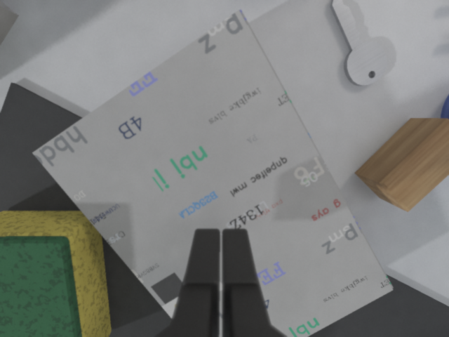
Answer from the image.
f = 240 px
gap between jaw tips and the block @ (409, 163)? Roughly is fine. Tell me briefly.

Estimated at 11 cm.

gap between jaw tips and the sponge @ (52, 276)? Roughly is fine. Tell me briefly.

Estimated at 8 cm.

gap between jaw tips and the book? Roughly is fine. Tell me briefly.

Estimated at 4 cm.

